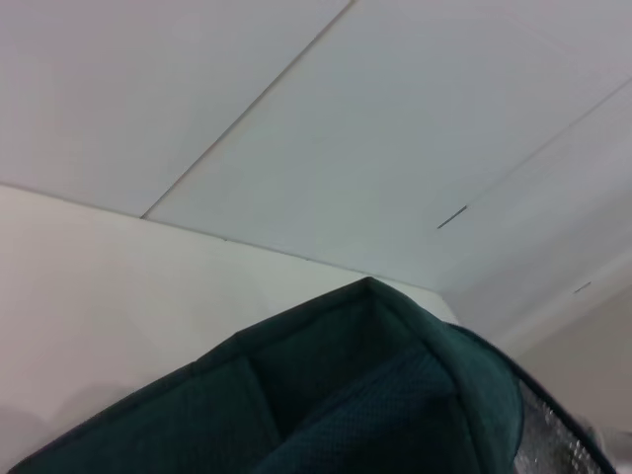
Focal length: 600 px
[INFO] relative depth point (x=436, y=149) wrt point (x=120, y=81) (mm): 219
[INFO] distance from camera to point (x=508, y=276) (mm): 1013
[INFO] farther from lens, point (x=585, y=234) or point (x=333, y=276): point (x=585, y=234)
[INFO] point (x=118, y=367) camera distance (mm): 360
[INFO] point (x=118, y=367) ↔ point (x=120, y=81) distance (mm): 169
[INFO] point (x=601, y=151) depth (from camera) (mm): 751
[INFO] direct distance point (x=601, y=151)–point (x=585, y=234) (mm): 296
